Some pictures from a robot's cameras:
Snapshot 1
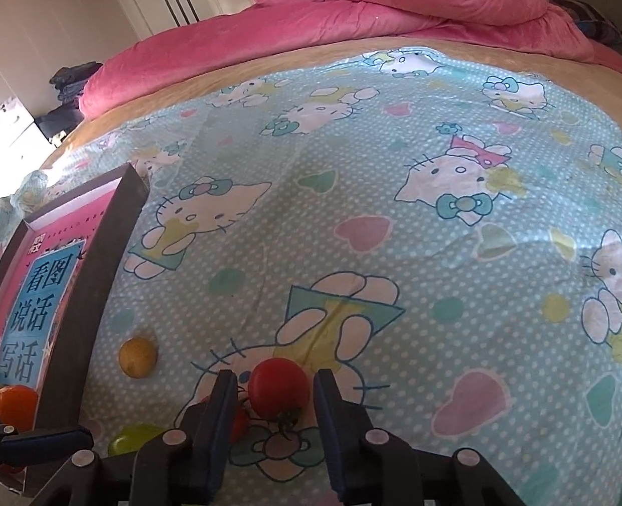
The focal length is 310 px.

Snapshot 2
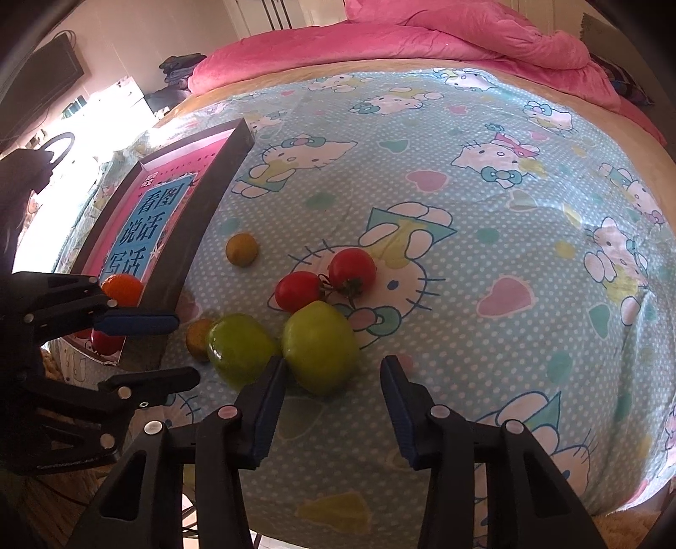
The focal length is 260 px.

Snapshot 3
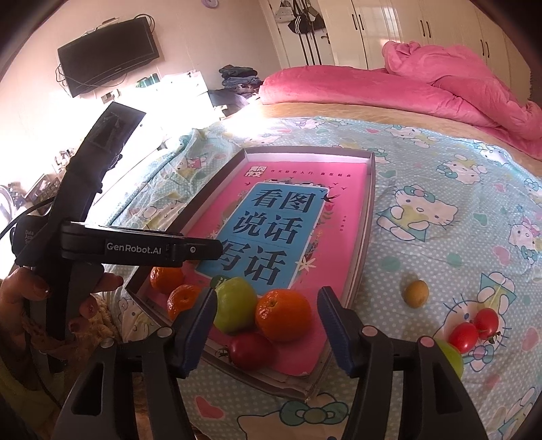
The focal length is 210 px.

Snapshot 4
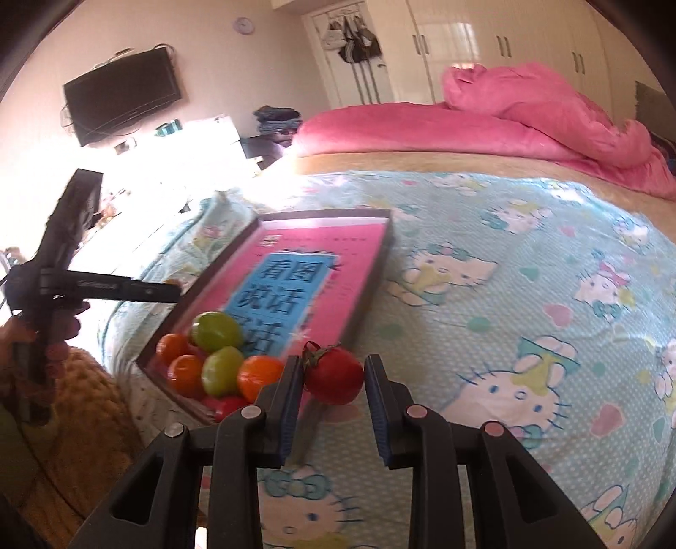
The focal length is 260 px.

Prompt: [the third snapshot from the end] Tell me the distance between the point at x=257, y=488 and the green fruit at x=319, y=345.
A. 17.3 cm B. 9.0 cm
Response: B. 9.0 cm

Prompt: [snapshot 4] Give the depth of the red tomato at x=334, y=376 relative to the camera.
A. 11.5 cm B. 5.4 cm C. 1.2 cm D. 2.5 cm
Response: A. 11.5 cm

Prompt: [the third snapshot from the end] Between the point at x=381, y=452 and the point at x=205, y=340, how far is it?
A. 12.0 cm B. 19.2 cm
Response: A. 12.0 cm

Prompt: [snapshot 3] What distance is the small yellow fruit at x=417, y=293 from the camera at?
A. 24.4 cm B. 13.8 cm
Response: B. 13.8 cm

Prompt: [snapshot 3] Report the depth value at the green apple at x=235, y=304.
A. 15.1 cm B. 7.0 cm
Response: A. 15.1 cm

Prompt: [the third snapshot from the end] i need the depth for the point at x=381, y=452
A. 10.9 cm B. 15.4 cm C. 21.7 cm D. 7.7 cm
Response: A. 10.9 cm

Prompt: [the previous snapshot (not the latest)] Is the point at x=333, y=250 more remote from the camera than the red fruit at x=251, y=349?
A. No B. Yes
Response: B. Yes

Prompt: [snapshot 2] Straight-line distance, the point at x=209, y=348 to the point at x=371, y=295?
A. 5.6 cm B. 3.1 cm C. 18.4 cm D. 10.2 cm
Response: D. 10.2 cm

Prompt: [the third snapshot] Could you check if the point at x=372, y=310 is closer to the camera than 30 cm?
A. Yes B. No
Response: A. Yes

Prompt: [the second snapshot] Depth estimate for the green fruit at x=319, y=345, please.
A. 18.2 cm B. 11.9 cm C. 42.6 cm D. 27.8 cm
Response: B. 11.9 cm

